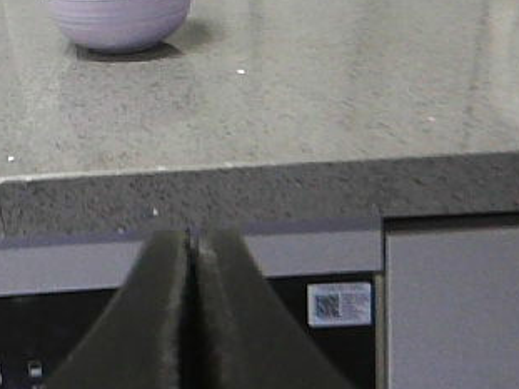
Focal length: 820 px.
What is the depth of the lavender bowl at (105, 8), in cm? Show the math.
Physical size ≈ 11.5 cm
Edge pixels: (49, 8), (189, 8)
Apparent size = 189 - 49 = 140 px
Distance from the camera = focal length * physical size / apparent size = 820 * 11.5 / 140 = 67.4 cm
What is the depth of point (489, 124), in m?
0.50
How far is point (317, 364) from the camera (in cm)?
8.2
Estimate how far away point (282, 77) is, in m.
0.61
